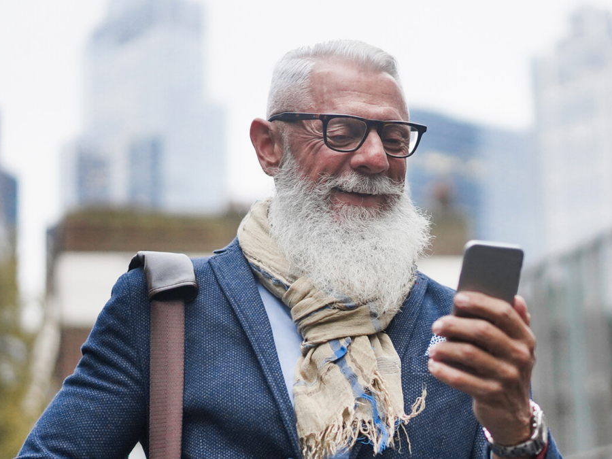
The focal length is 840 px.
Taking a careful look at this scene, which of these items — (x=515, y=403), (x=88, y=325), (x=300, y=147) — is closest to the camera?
(x=515, y=403)

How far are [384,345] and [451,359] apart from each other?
21.2 inches

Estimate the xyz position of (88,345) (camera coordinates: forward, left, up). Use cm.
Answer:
(206, 53, -28)

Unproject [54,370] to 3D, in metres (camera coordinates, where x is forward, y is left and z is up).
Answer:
(23.44, 6.94, -3.88)

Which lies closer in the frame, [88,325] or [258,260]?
[258,260]

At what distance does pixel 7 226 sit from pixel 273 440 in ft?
65.3

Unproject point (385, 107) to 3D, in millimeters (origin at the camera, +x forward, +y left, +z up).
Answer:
(2247, -213, 327)

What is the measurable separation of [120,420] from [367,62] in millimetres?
1138

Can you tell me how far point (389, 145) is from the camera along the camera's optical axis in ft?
7.37

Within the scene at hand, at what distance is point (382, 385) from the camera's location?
2012 millimetres

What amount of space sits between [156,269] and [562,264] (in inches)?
592

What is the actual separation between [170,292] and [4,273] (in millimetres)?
17869

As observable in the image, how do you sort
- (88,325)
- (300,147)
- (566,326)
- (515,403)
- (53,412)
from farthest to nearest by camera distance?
(88,325) → (566,326) → (300,147) → (53,412) → (515,403)

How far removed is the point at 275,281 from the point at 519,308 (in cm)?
75

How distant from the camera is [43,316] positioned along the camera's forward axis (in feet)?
61.9

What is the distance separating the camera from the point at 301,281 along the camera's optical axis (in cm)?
218

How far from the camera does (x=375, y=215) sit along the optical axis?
2.32 m

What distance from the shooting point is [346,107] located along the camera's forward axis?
7.36 ft

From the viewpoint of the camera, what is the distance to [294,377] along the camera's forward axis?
2.03 m

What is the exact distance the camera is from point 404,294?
2272 mm

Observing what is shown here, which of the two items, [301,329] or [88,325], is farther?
[88,325]

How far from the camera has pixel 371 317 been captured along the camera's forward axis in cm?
217

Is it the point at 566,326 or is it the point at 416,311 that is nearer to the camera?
the point at 416,311
